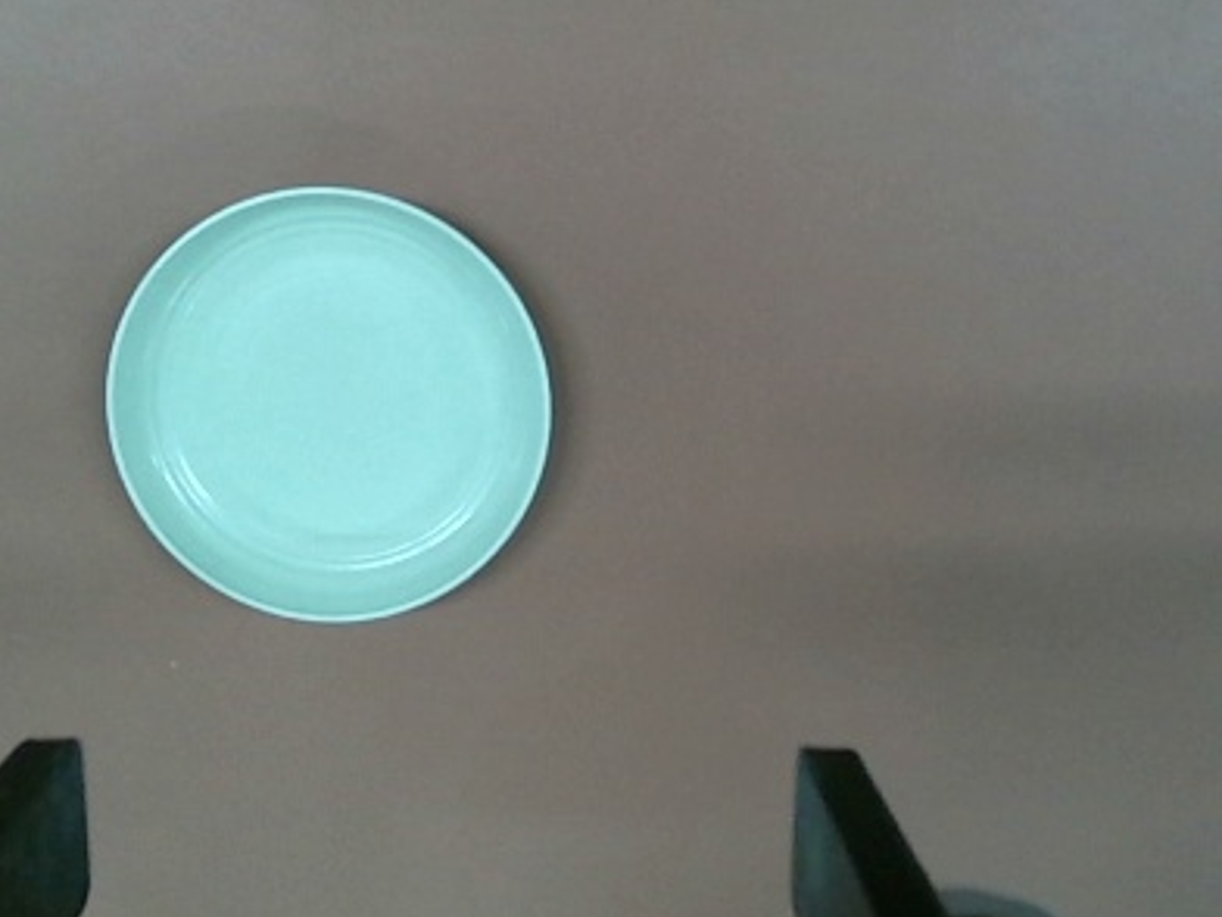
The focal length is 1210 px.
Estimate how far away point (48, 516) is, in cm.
57.8
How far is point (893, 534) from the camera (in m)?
0.568
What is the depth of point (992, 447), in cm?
56.0
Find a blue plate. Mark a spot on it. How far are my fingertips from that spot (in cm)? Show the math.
Where the fingertips would meet: pixel (452, 774), depth ≈ 16.4 cm
Blue plate: pixel (325, 363), depth ≈ 55.7 cm
Ahead = object depth − fingertip depth = 55.7 − 16.4 = 39.3 cm
Right of the fingertips ≈ -8.4 cm
Down from the fingertips ≈ -4.7 cm
Distance = √(ahead² + right² + down²) = √(39.3² + (-8.4)² + (-4.7)²) = 40.5 cm
